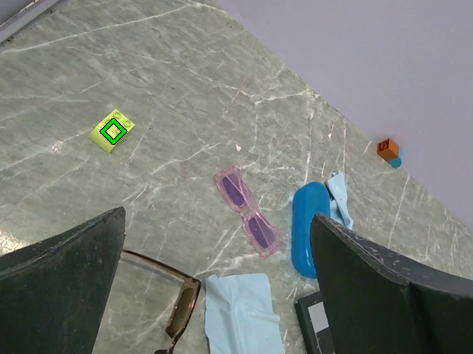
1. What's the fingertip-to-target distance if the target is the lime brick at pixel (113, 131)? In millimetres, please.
295 millimeters
